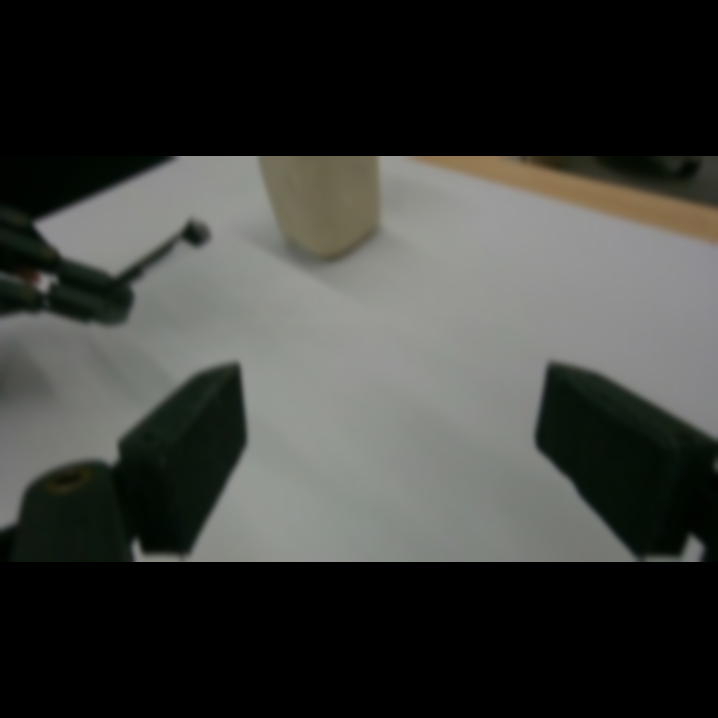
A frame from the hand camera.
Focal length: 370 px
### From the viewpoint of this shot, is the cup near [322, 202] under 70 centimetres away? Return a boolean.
True

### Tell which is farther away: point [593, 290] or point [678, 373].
Point [593, 290].

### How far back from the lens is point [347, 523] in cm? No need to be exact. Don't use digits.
Nineteen centimetres.

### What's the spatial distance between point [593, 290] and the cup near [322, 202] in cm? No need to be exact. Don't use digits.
Twenty-two centimetres.

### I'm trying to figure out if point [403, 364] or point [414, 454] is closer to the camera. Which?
Point [414, 454].

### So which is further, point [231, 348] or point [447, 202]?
Point [447, 202].

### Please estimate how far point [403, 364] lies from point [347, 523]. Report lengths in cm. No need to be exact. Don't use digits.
Eleven centimetres.

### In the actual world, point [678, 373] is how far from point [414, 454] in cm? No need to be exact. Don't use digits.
Seventeen centimetres.

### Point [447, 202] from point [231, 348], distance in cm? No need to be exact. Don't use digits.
Twenty-six centimetres.

